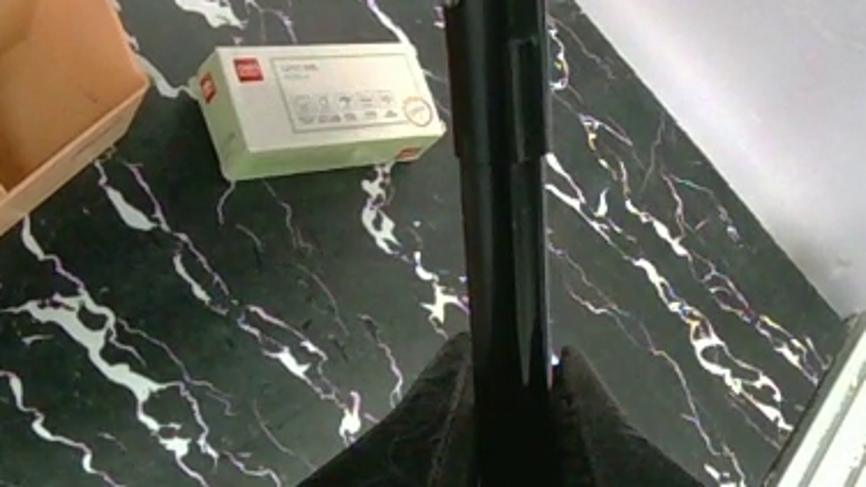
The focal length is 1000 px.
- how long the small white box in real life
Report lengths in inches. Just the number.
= 4.6
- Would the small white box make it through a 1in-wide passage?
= Nope
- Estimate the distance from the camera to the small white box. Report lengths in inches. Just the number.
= 19.3
